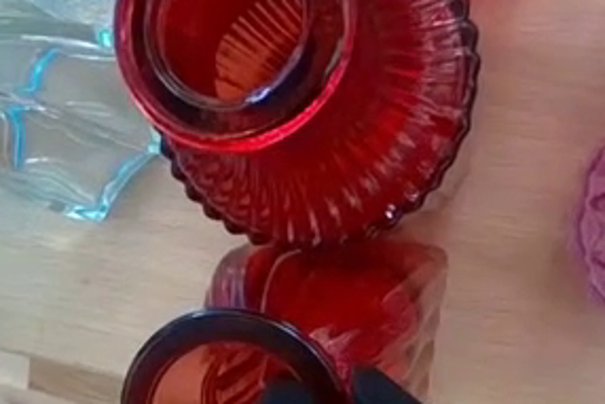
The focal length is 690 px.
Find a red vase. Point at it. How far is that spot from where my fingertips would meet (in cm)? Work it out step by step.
Where the fingertips would meet: pixel (330, 397), depth: about 10.9 cm
Red vase: pixel (252, 62), depth: about 10.6 cm
Forward = object depth - fingertip depth = 10.6 - 10.9 = -0.3 cm
Right of the fingertips: about -1.2 cm
Down from the fingertips: about -5.2 cm
Distance = sqrt(forward^2 + right^2 + down^2) = sqrt((-0.3)^2 + (-1.2)^2 + (-5.2)^2) = 5.3 cm
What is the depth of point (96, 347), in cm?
23.3
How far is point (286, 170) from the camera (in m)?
0.113
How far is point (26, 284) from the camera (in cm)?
23.8
